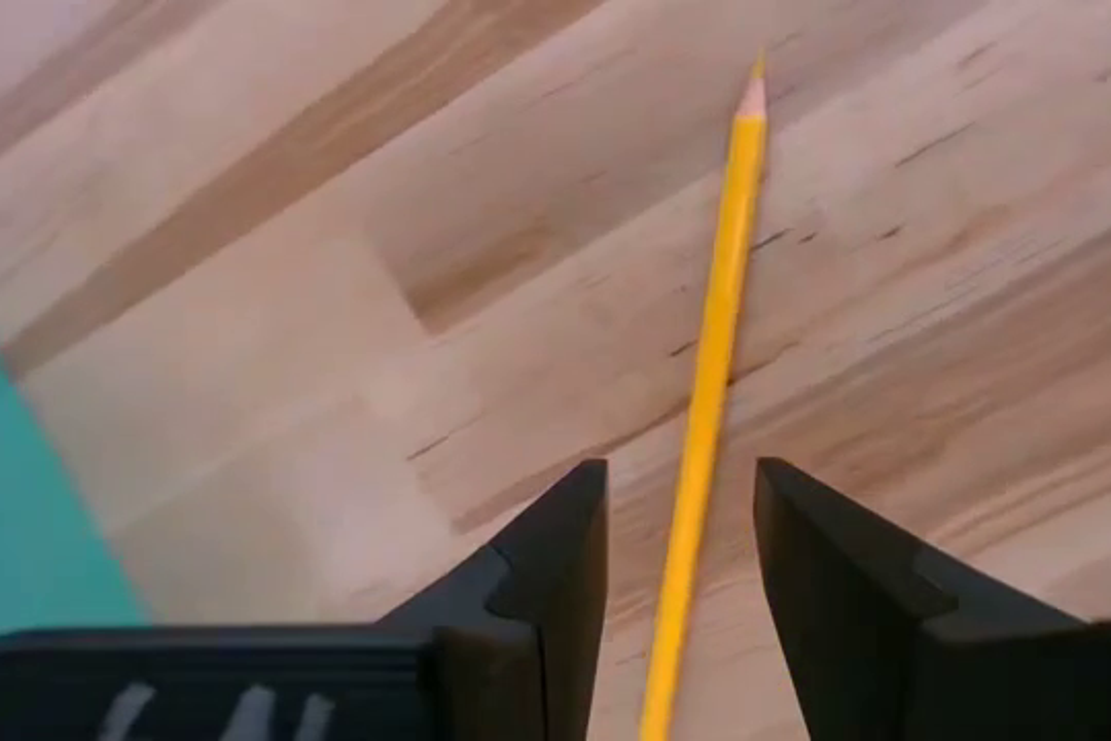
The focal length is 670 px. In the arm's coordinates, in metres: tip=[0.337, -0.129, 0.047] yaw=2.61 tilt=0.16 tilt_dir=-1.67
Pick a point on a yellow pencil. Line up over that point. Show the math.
Yellow pencil: at (714, 353)
Spot straight below the gripper: (686, 401)
Offset right in the picture ≈ 0.007 m
Offset up in the picture ≈ 0.012 m
Picture right, in the arm's axes = (cos(yaw), sin(yaw)) = (cos(2.61), sin(2.61)) = (-0.862, 0.507)
Picture up, in the arm's axes = (-sin(yaw), cos(yaw)) = (-0.507, -0.862)
Move = offset right × picture right + offset up × picture up = 0.007 × (-0.862, 0.507) + 0.012 × (-0.507, -0.862) = (-0.012, -0.007) m
New position = tip + move = (0.337, -0.129) + (-0.012, -0.007) = (0.325, -0.136) m
Length of the move = √((-0.012)² + (-0.007)²) = 0.014 m
Lined up before the move (within 0.02 m)? 0.014 < 0.02, so yes
